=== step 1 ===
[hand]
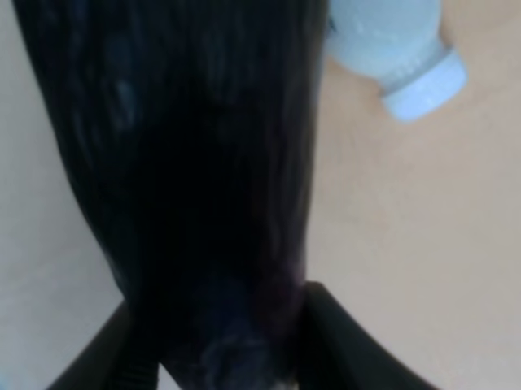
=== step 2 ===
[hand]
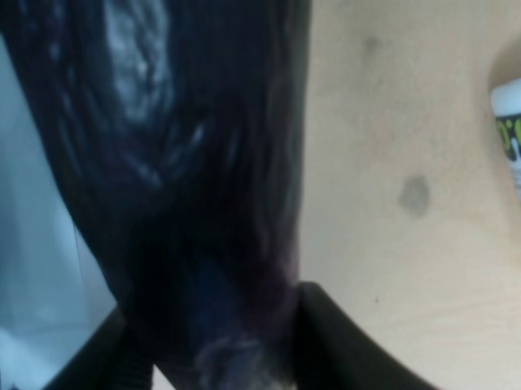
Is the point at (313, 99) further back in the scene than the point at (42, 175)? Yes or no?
No.
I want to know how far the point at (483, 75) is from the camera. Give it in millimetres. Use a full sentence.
The point at (483, 75) appears at a camera distance of 284 mm.
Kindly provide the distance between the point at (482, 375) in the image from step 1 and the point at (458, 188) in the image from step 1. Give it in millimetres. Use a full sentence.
As the crow flies, the point at (482, 375) in the image from step 1 to the point at (458, 188) in the image from step 1 is 120 mm.
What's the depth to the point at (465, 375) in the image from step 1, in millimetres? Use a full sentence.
The point at (465, 375) in the image from step 1 lies at roughly 312 mm from the camera.
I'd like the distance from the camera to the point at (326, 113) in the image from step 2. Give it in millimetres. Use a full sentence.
From the lens, the point at (326, 113) in the image from step 2 is about 295 mm away.
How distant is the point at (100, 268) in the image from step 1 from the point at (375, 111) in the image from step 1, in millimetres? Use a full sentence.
The Euclidean distance from the point at (375, 111) in the image from step 1 to the point at (100, 268) in the image from step 1 measures 180 mm.
